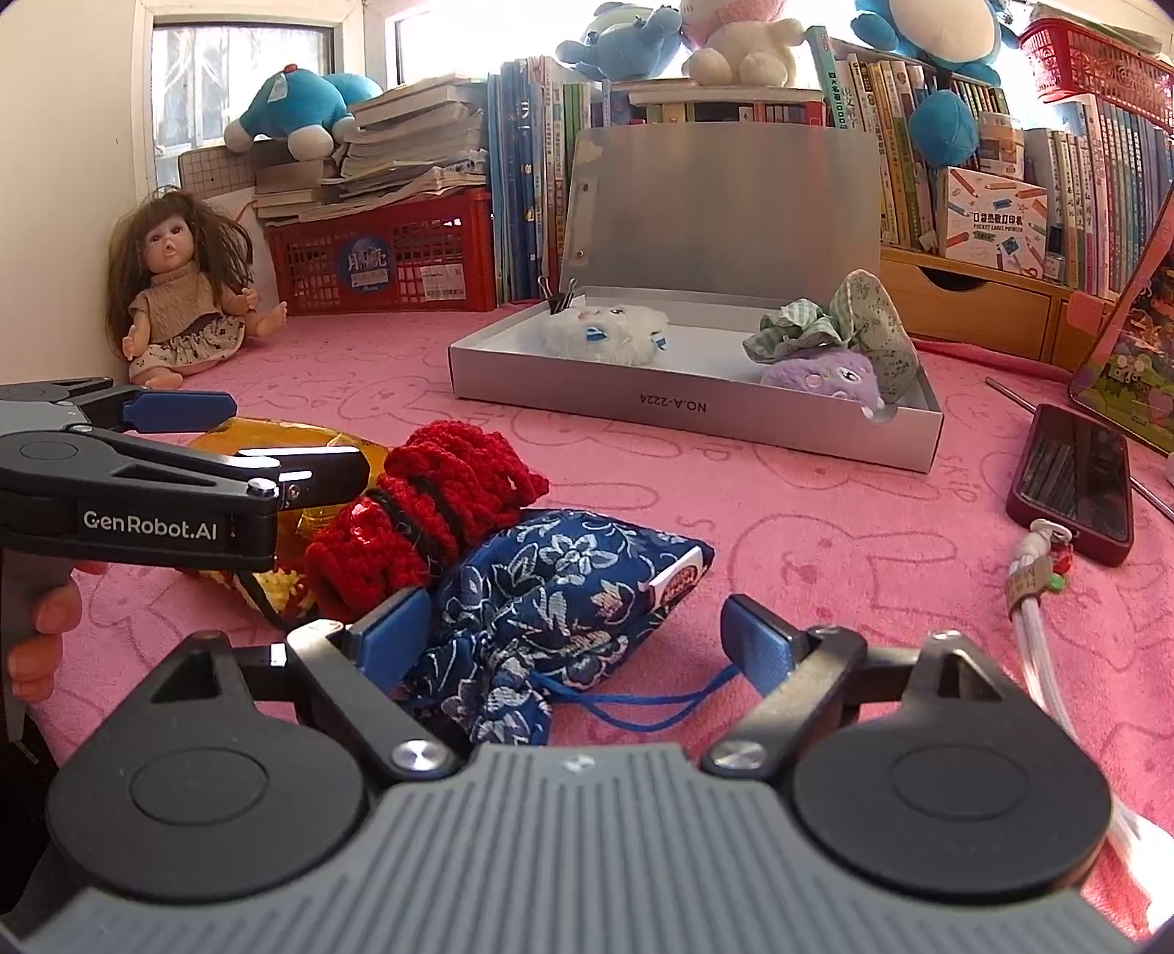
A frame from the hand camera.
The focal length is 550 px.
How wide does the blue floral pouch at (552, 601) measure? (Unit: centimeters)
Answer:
4.9
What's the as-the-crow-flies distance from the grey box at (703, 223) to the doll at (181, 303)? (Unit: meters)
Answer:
0.583
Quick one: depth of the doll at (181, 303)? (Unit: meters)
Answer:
0.483
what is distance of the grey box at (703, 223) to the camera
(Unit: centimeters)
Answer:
49.4
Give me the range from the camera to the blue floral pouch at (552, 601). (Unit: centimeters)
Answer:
12.9
